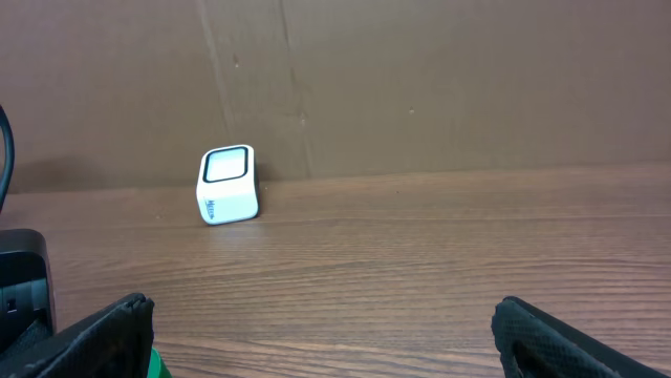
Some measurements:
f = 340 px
> Pixel (168, 26) — depth, in cm? Leave out the unit.
58.4
> Pixel (123, 74) — depth, in cm? Leave out the unit.
64.0
> Pixel (370, 269) — depth, in cm? Leave out the unit.
39.3
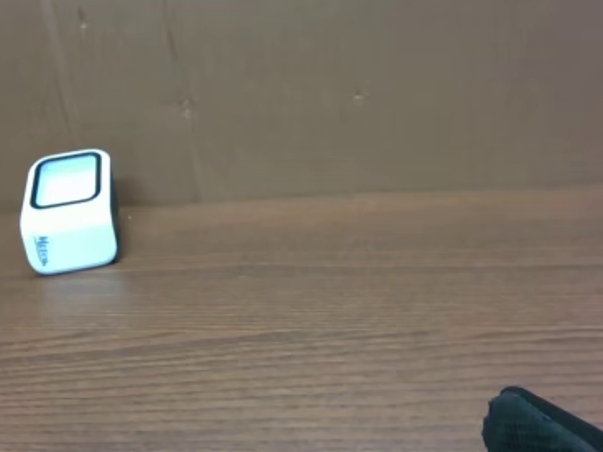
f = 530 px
> Pixel (201, 398) — depth, in cm? Leave out the unit.
35.2
> Pixel (474, 143) — depth, in cm? Leave out the unit.
60.1
> Pixel (197, 413) — depth, in cm? Leave out the unit.
34.0
